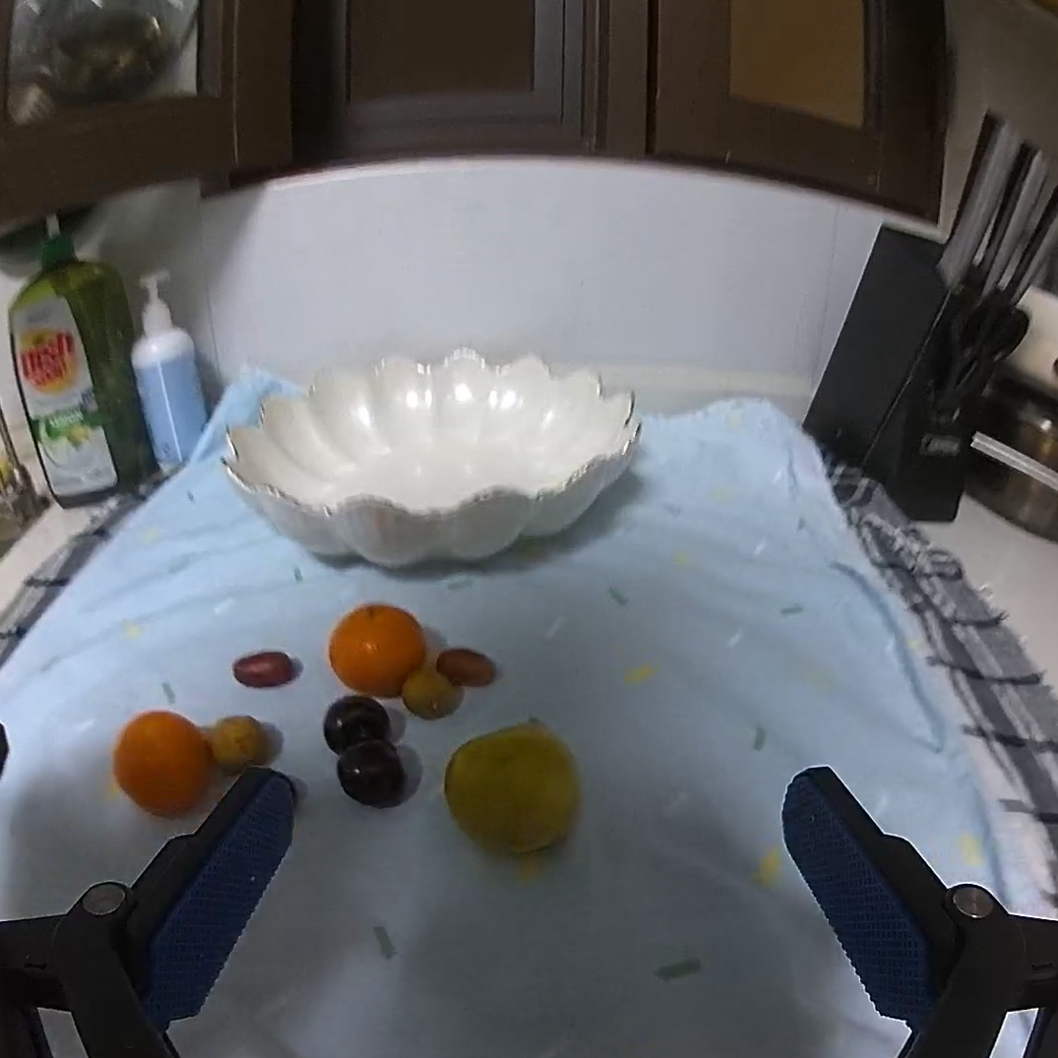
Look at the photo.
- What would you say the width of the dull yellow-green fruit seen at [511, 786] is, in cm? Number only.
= 5
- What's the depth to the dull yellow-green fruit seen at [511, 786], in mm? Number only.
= 194
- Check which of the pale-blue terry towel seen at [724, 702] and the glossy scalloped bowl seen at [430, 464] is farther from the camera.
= glossy scalloped bowl
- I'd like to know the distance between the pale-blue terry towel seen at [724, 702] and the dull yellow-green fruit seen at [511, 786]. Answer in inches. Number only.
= 5
